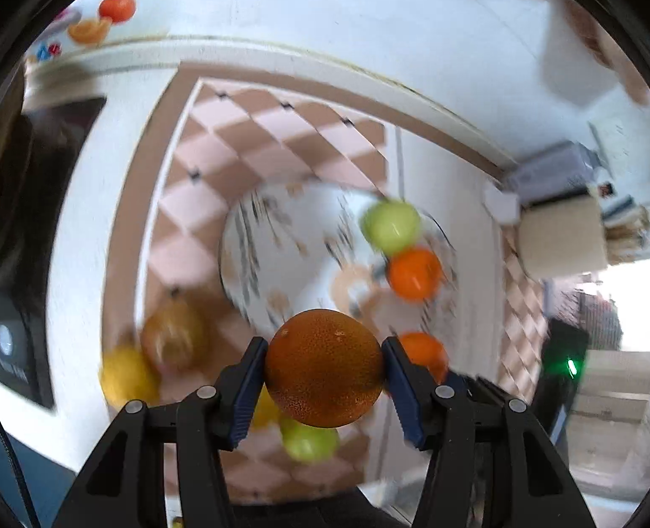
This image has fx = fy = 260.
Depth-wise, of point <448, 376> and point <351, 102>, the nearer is point <448, 376>.
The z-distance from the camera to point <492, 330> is 38 cm.
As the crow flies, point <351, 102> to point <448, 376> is 37 cm.
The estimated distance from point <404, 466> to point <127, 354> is 39 cm.
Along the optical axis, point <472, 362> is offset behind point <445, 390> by 28 cm.
